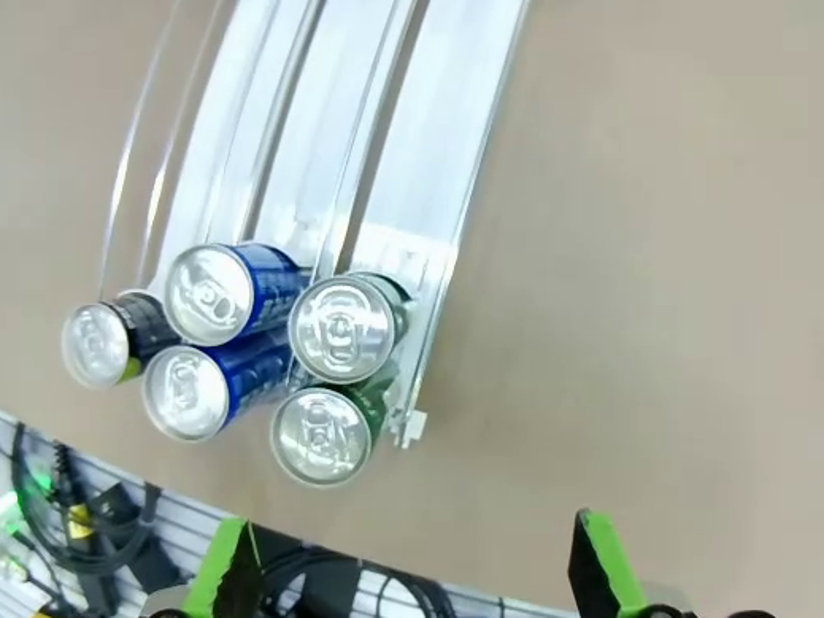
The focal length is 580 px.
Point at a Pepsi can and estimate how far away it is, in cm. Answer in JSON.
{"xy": [227, 291], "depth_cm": 27.5}
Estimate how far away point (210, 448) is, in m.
0.439
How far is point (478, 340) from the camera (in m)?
0.410
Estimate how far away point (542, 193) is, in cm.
39.2
